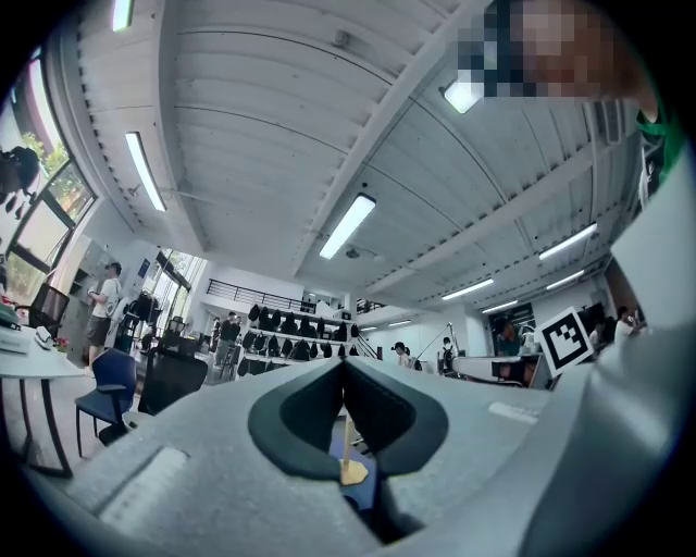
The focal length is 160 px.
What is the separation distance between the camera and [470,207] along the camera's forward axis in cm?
178.2

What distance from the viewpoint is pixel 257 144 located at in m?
1.25

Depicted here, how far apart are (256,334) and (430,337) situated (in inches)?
219.11

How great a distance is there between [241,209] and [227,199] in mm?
241

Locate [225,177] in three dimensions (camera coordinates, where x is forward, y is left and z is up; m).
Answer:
(1.548, 1.445, 1.190)

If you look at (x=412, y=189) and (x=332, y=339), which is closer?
(x=412, y=189)

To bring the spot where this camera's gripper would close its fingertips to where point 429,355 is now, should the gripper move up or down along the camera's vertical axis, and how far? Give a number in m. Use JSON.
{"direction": "down", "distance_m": 2.792}

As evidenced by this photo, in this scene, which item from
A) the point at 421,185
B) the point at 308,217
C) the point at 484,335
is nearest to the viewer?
the point at 421,185

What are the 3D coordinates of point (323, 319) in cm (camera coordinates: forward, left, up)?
(295.3, 40.2, -79.6)

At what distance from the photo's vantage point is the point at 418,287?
416.1cm

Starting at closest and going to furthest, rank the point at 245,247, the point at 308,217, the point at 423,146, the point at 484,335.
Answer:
1. the point at 423,146
2. the point at 308,217
3. the point at 245,247
4. the point at 484,335

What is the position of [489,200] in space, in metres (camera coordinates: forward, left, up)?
(1.624, -1.889, 0.989)

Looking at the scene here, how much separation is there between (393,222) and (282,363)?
2743 millimetres

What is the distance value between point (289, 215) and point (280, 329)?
1.84 m

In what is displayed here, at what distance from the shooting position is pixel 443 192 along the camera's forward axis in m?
1.67

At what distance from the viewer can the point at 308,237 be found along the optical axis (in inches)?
92.23

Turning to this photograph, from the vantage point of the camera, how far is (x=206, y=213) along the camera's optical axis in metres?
2.04

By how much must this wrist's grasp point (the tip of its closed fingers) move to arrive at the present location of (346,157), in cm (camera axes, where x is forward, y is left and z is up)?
(129.1, -0.2, 121.9)

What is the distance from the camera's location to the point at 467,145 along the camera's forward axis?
3.680ft

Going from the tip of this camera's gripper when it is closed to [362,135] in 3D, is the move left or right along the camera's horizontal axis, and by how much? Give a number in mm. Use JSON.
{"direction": "right", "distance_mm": 135}

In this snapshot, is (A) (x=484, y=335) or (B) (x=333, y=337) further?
(A) (x=484, y=335)

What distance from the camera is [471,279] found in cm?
356.9

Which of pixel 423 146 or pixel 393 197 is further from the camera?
pixel 393 197

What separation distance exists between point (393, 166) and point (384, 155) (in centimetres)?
16.4

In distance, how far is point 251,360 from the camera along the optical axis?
7.089 feet

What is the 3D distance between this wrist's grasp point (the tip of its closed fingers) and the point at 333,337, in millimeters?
3157

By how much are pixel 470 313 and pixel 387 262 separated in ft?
13.78
